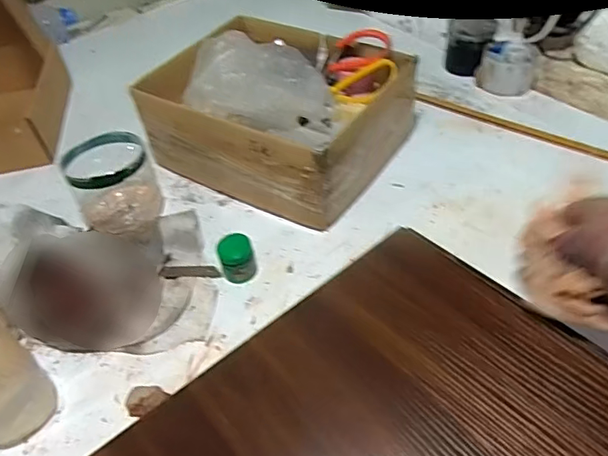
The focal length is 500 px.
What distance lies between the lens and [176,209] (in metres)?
0.691

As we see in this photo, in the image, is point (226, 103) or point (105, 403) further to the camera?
point (226, 103)

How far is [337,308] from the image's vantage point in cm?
45.8

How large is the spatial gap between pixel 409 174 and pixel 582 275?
1.039 ft

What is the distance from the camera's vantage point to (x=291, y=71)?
0.643 m

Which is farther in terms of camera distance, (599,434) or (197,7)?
(197,7)

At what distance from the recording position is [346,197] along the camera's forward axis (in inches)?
24.72

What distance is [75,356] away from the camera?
1.755 feet

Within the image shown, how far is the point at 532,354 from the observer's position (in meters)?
0.405

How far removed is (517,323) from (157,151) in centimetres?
53.3

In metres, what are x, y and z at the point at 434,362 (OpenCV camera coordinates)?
(0.109, 0.112, 0.412)

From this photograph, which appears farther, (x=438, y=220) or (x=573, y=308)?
(x=438, y=220)

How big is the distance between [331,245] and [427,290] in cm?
17.0

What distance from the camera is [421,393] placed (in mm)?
396

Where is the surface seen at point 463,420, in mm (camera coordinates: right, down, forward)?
(122, 147, 375)

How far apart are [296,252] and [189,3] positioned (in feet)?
2.825

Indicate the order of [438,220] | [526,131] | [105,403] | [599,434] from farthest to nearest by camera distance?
1. [526,131]
2. [438,220]
3. [105,403]
4. [599,434]

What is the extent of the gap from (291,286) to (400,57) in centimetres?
33.9

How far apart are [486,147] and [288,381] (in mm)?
470

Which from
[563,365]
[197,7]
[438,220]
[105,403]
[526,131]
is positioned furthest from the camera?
[197,7]

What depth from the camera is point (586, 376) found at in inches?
15.43

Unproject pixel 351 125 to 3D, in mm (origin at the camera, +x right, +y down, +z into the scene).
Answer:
(55, -117, 566)

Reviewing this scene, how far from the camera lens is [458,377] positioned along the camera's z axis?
40.0cm
